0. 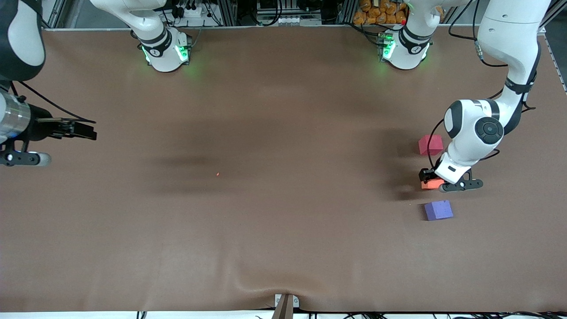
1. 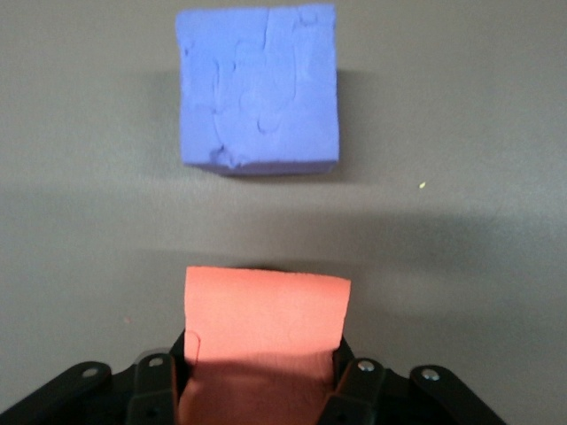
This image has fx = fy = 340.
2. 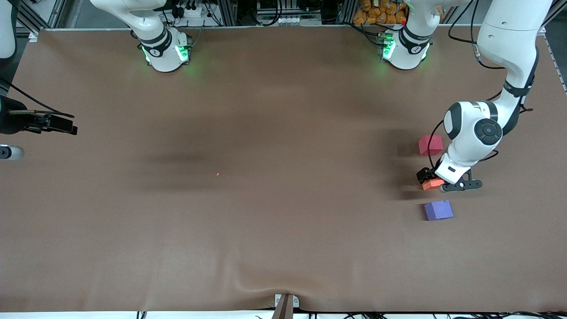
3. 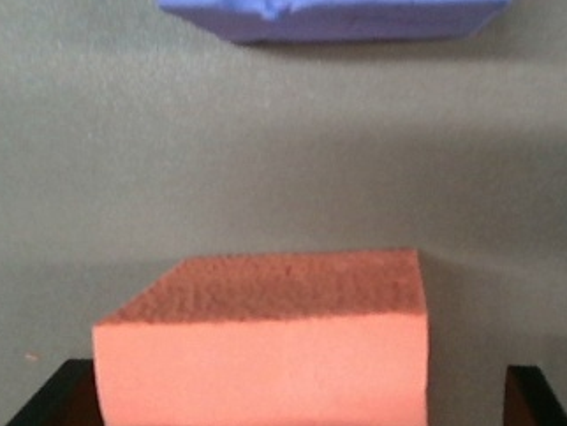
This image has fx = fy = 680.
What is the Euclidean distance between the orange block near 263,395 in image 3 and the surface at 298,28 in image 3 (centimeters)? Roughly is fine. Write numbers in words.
Seven centimetres
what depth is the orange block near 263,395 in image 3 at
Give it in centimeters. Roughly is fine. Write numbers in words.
Twelve centimetres
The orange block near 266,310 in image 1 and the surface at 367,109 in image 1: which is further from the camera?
The surface at 367,109 in image 1
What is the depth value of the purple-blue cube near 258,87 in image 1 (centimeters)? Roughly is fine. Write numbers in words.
Thirteen centimetres
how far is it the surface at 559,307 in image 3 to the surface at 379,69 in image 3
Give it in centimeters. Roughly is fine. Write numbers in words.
Eight centimetres
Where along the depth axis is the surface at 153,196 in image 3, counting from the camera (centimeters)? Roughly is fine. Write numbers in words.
Eighteen centimetres
